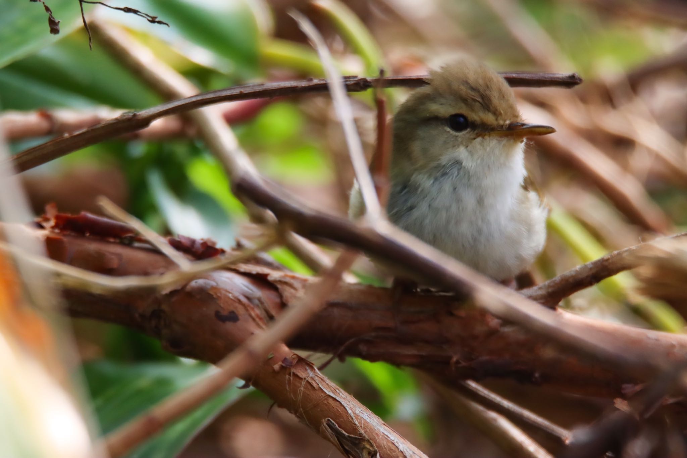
Give me the depth of the small brown bird near <466, 171>. A rough figure will do.
27 cm
